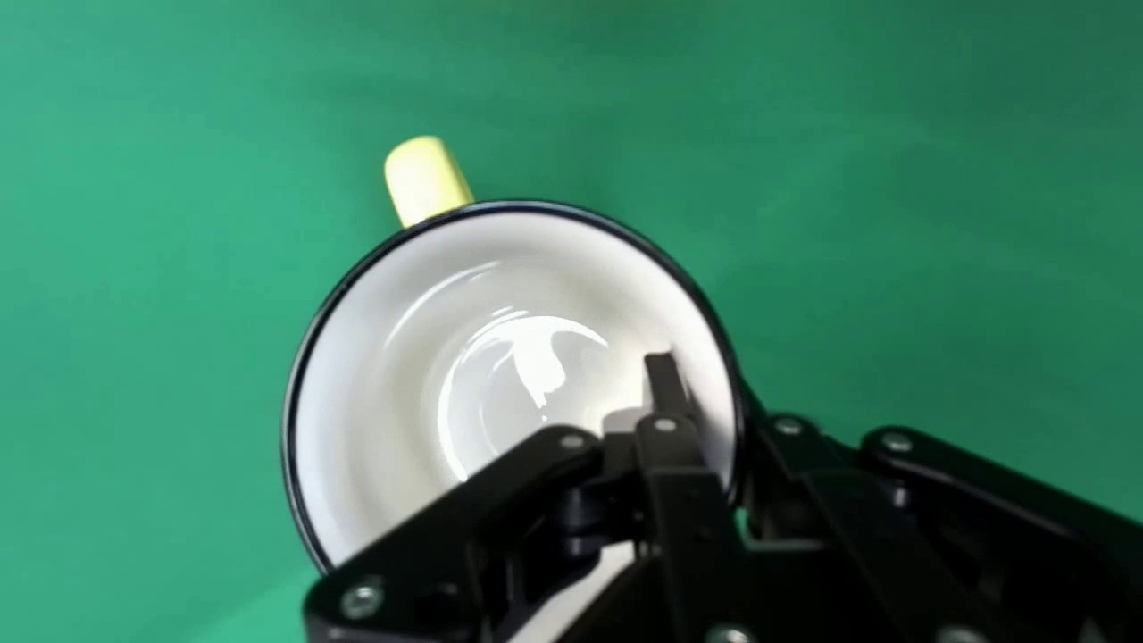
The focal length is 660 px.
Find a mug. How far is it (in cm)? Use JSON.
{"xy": [489, 324], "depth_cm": 17.6}
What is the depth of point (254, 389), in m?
0.277
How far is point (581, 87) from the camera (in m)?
0.244
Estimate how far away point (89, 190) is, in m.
0.242
